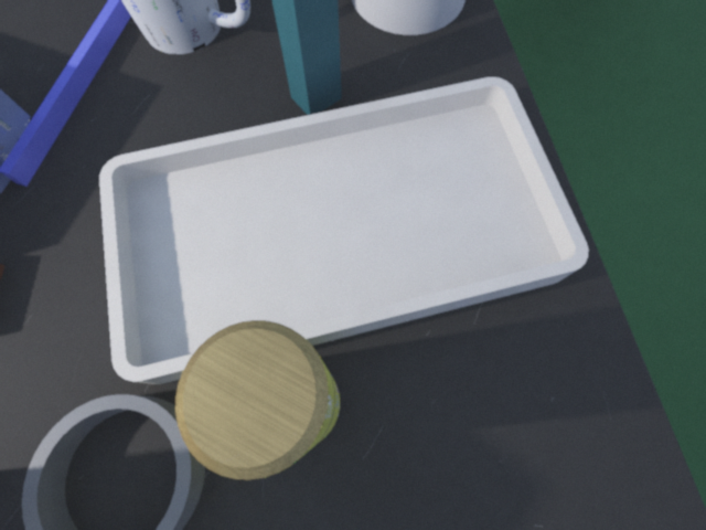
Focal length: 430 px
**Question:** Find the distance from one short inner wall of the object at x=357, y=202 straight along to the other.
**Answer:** 287mm

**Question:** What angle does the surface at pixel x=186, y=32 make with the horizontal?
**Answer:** 86 degrees

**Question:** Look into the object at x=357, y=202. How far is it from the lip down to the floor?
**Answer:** 21mm

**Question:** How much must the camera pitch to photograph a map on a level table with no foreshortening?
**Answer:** 19 degrees

